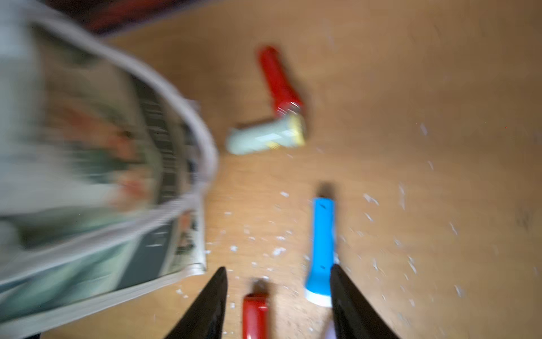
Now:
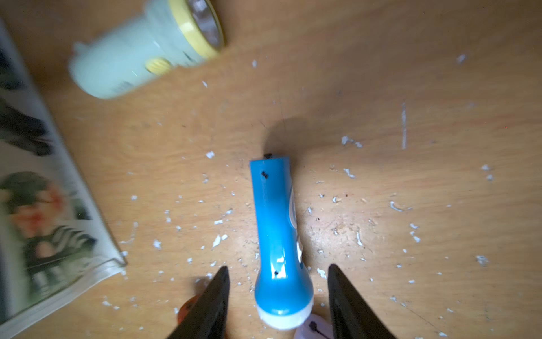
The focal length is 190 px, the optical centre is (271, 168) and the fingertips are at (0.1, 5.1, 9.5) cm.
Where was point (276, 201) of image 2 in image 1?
[327, 224]
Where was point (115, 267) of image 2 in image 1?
[199, 269]
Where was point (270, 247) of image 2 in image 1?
[319, 251]
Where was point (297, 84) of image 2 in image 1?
[341, 163]
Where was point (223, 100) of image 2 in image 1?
[298, 165]
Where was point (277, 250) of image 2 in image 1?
[324, 254]
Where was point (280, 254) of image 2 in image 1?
[325, 257]
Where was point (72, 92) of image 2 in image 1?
[219, 149]
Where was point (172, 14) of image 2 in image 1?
[291, 127]
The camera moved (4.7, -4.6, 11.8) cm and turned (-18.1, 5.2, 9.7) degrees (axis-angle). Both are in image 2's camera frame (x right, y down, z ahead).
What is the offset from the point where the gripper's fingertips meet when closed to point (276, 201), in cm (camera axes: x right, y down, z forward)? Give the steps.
Same point in image 1: (327, 224)
Lens distortion: small, but non-square pixels can throw off triangulation
Depth ≈ 13.2 cm
Right of the camera ≈ 0.4 cm
Down from the camera ≈ 2.1 cm
Offset = (right, down, depth) - fingertips = (0.4, 2.1, 13.2) - (0.1, 5.1, 9.5) = (0.3, -3.0, 3.7) cm
Between the fingers? no
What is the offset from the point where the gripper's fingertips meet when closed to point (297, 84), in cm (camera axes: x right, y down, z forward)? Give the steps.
Same point in image 1: (341, 163)
Lens distortion: small
Without the rotation = (341, 163) rotated by (18.1, -5.2, -9.7) degrees = (319, 91)
Parallax in x = 319 - 297 = 22 px
Pixels from centre = 319 - 271 = 48 px
Depth = (focal length × move right - pixels from centre × move ahead) / parallax = (190 × 4.7 - 48 × 11.8) / 22 = (893 - 566.4) / 22 = 326.6 / 22 = 14.8 cm
Right of the camera ≈ 2.0 cm
Down from the camera ≈ -6.2 cm
Offset = (right, down, depth) - fingertips = (2.0, -6.2, 14.8) - (0.1, 5.1, 9.5) = (1.9, -11.3, 5.3) cm
Between the fingers? no
